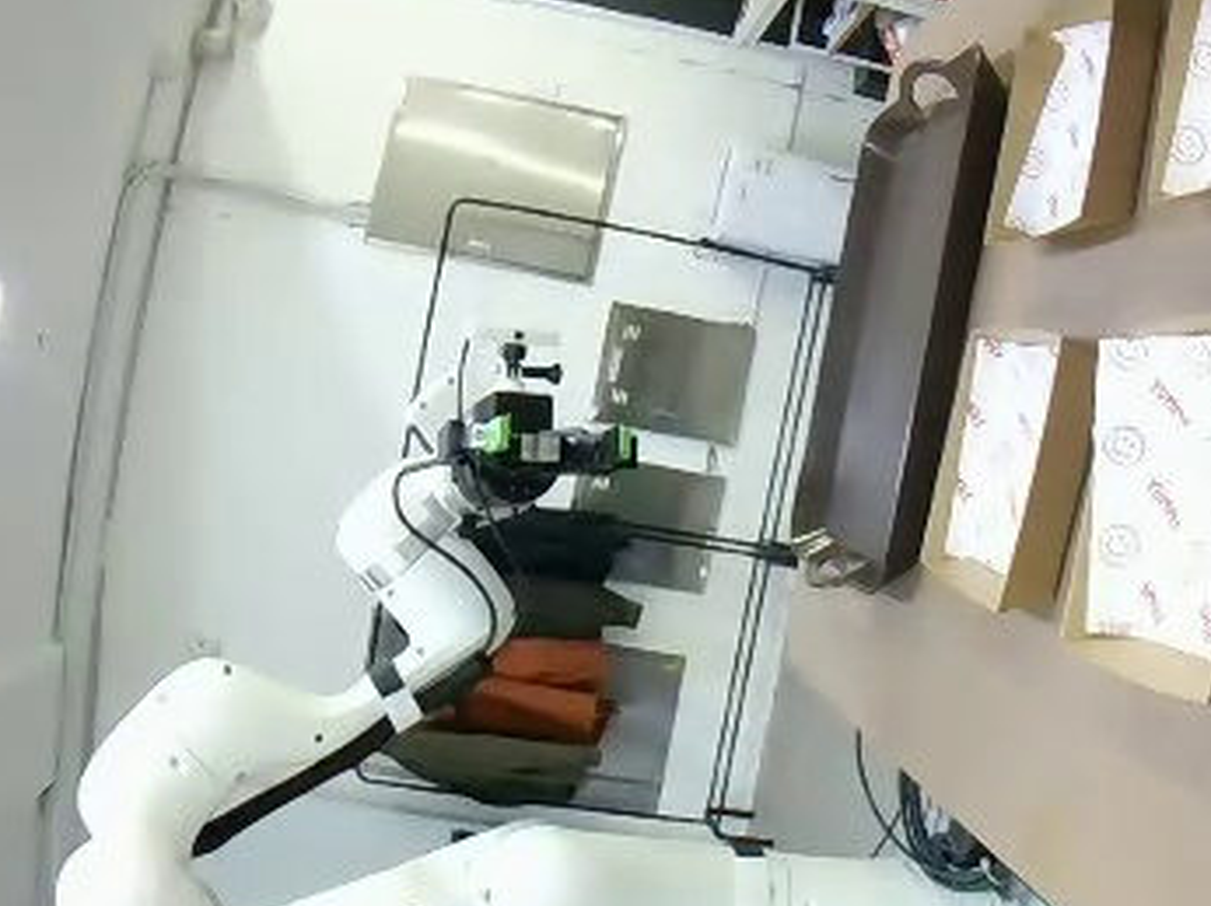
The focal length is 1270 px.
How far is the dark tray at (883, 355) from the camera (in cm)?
98.0
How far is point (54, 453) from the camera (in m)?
3.610
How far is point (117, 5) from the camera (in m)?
3.206
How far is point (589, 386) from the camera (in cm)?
437.9
